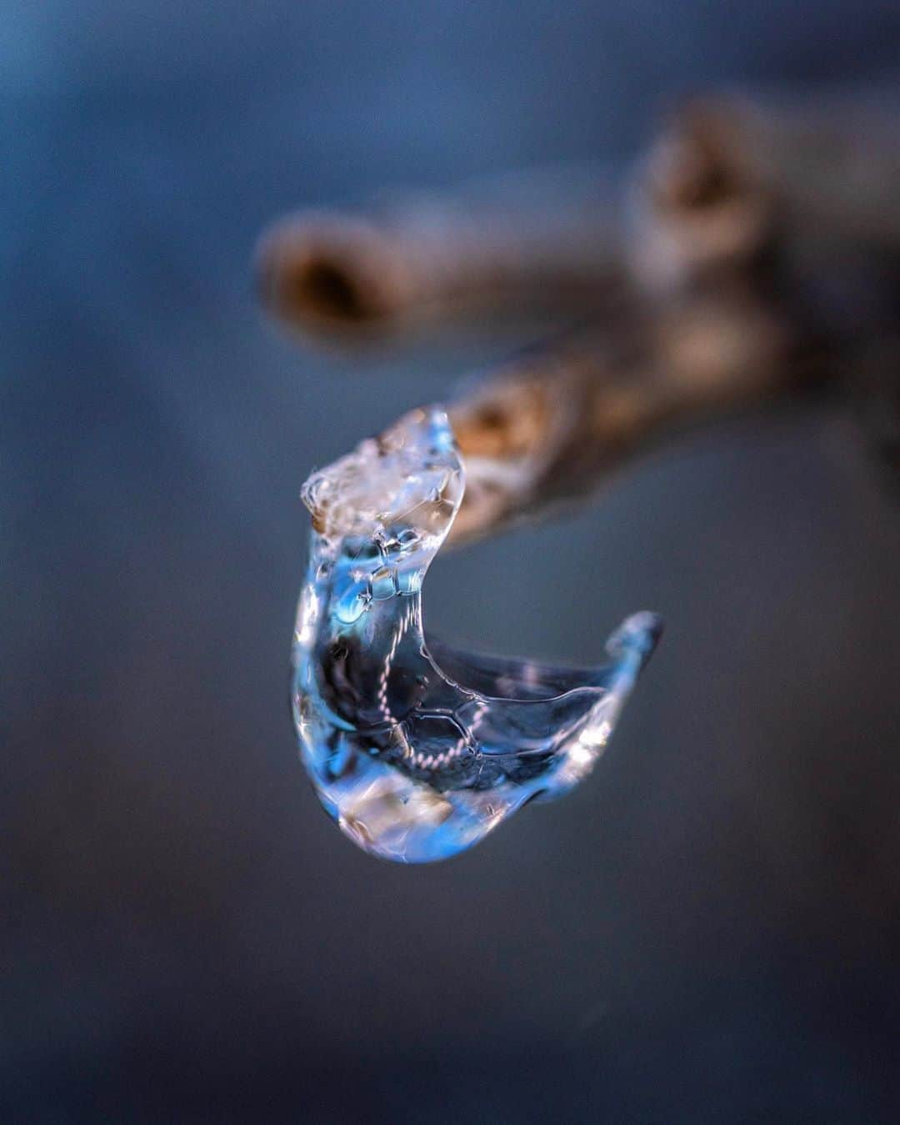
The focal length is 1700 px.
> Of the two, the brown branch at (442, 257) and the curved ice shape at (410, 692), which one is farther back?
brown branch
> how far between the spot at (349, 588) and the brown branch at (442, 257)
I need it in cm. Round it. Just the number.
3
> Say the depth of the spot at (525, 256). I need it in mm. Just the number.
86
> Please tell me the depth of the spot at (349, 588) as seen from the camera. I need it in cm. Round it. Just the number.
5
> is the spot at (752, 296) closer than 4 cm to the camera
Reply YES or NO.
NO
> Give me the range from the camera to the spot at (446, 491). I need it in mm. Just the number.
51
